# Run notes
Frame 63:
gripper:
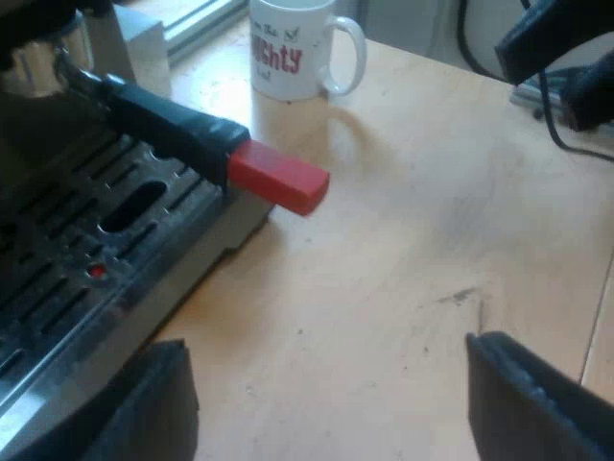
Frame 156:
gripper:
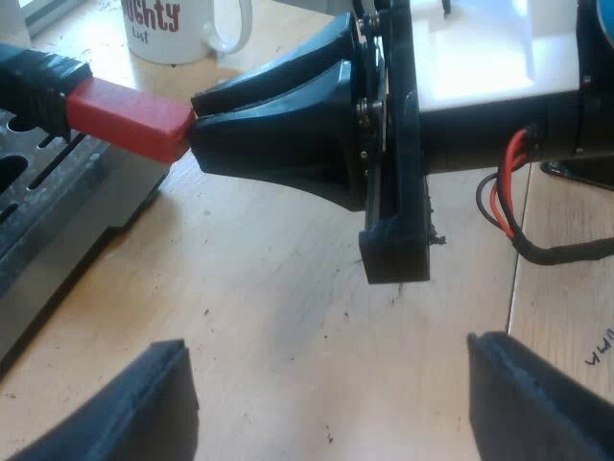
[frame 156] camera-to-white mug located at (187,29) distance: 19.9in.
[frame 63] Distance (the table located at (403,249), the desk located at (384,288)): 1.7in.
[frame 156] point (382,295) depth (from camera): 14.6in.
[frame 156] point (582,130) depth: 7.4in.
